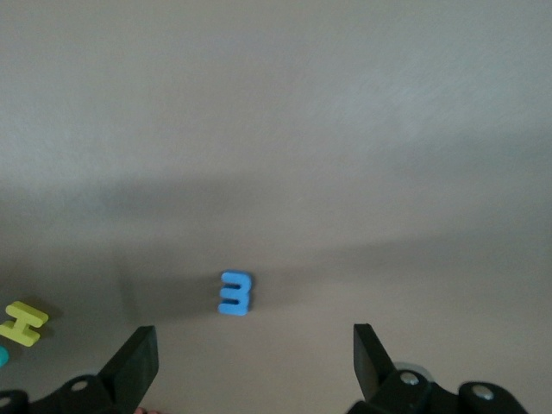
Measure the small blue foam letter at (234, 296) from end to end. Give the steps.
Real size ~ 3.7 cm
Opposite edges: (233, 314), (237, 271)
Size in pixels = sqrt((237 - 233)**2 + (314 - 271)**2) = 43 px
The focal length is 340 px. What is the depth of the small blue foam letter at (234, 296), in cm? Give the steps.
Distance from the camera = focal length * real size / size in pixels = 340 * 3.7 / 43 = 29.3 cm
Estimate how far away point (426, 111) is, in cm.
25.4
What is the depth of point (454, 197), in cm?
26.6
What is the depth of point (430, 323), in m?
0.28
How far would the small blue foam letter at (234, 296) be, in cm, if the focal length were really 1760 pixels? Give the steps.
Distance from the camera = focal length * real size / size in pixels = 1760 * 3.7 / 43 = 151.4 cm
